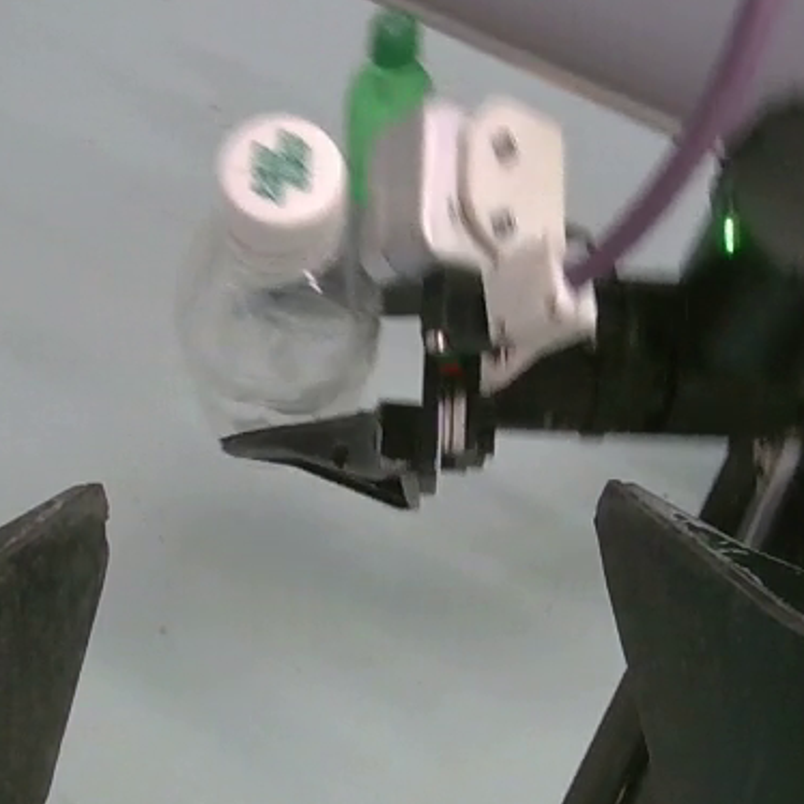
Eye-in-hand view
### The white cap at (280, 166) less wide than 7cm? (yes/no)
yes

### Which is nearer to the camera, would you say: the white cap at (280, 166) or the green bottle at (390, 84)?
the white cap

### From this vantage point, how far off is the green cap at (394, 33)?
49.1cm

